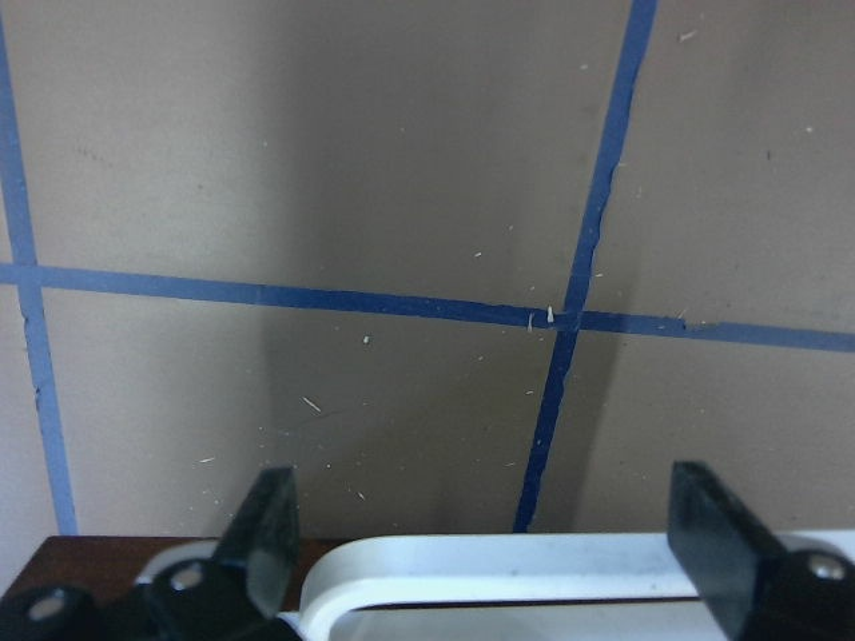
1. To center the white bar handle at (561, 549) on the gripper's axis, what sideways and vertical motion is required?
Right: 2.7 cm and down: 4.1 cm.
2. How far in front of the tool tip does the white bar handle at (561, 549) sit along the tool axis, ignoring sideways offset?
3.0 cm.
